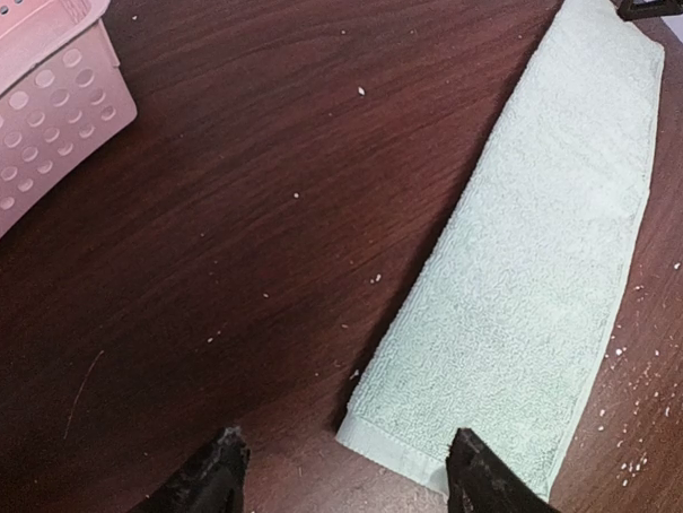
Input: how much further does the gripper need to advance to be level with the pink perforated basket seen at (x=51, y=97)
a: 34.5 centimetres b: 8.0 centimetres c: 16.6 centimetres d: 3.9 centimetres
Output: b
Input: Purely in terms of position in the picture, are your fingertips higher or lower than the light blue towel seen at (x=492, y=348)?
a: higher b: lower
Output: b
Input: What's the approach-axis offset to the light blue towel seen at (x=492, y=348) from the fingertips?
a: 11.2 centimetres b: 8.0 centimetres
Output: b
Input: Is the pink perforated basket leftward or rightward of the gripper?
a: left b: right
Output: a
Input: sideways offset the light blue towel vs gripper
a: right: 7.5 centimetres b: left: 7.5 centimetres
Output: a
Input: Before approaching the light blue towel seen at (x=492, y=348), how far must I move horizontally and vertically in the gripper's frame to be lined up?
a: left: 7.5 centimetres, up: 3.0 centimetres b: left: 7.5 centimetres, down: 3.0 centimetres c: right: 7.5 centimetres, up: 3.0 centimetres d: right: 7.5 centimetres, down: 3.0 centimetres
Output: d
